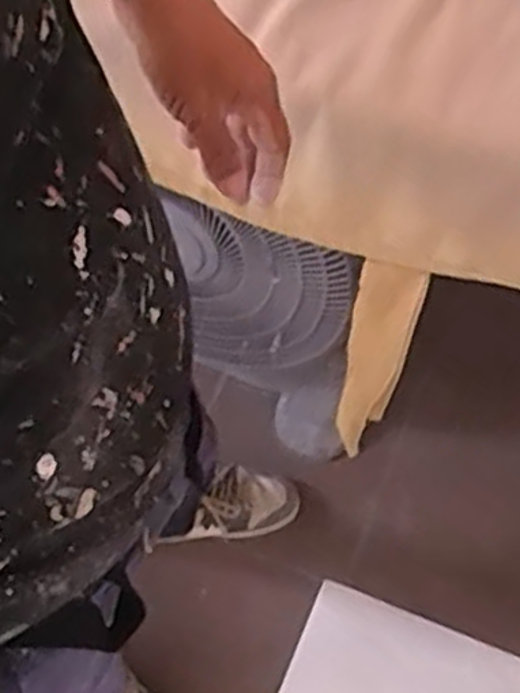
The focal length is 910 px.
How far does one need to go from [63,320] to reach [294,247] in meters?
0.89

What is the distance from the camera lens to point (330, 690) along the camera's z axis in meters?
1.31

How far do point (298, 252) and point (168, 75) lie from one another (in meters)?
0.66

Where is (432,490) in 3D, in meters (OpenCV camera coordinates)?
(0.273, 0.231, 1.431)

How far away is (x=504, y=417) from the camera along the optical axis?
1426 millimetres

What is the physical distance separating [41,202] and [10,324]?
38 millimetres

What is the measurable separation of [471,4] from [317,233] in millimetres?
194

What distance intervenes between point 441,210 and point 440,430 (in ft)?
2.73

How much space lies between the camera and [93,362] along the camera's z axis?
308 millimetres

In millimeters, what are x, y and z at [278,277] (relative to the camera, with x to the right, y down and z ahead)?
(24, -89, 1218)

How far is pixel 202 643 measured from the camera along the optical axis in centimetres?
137.4

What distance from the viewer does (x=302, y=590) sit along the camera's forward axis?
1376 mm

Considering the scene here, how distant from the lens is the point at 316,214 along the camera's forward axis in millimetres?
722

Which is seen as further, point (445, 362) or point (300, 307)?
point (445, 362)

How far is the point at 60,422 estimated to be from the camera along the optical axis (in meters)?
0.30

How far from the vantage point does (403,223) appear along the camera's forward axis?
2.268 ft

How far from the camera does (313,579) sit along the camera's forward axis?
1.38 metres

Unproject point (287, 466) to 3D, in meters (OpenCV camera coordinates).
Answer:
(0.045, 0.195, 1.455)

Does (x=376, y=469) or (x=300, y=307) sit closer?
(x=300, y=307)

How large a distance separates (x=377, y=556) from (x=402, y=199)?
846 millimetres
